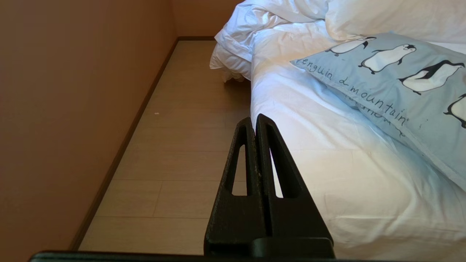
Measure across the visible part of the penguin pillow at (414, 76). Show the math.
Actual span ≈ 23.3 cm
Endpoints: (378, 126), (437, 46)
Apparent span = √((437 - 378)² + (126 - 46)²) = 99 px
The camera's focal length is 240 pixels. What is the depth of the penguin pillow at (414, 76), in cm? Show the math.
Distance from the camera = focal length · actual span / apparent span = 240 · 23.3 / 99 = 56.5 cm
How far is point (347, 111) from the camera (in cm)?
64.2
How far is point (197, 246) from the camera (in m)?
0.966
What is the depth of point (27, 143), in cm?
75.5
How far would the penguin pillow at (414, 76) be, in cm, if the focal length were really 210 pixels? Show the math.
Distance from the camera = focal length · actual span / apparent span = 210 · 23.3 / 99 = 49.4 cm
